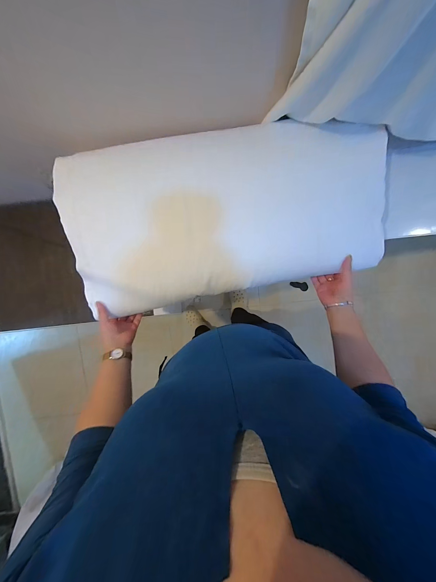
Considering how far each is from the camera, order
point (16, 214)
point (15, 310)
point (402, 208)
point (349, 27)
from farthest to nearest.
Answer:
point (402, 208) → point (15, 310) → point (16, 214) → point (349, 27)

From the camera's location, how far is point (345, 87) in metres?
0.357

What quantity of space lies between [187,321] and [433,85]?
1.294 meters

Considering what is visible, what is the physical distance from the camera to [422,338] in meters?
1.542

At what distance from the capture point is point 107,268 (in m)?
0.530

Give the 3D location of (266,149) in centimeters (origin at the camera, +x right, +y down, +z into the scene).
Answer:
(12.0, -35.0, 54.3)

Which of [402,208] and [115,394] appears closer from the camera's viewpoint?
[115,394]

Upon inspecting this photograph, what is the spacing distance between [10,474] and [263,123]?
2.589 m

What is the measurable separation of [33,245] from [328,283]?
44.07 inches

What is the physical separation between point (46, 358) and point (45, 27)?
1.829 metres

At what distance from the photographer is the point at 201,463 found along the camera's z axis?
17.9 cm

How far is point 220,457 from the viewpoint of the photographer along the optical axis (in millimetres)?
178

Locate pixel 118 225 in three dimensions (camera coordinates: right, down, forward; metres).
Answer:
(-0.232, -0.152, 0.511)

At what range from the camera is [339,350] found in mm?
472

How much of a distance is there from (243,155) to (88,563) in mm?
661

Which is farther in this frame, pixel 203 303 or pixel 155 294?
pixel 203 303

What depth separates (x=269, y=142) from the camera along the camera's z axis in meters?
0.535

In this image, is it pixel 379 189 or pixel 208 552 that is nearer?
pixel 208 552

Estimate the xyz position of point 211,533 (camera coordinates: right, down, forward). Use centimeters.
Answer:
(-0.5, 16.1, 14.6)

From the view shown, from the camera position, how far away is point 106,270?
1.741 feet

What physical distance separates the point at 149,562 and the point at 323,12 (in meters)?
0.564

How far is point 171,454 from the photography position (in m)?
0.193

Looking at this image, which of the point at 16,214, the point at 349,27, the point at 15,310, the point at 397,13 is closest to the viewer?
the point at 397,13
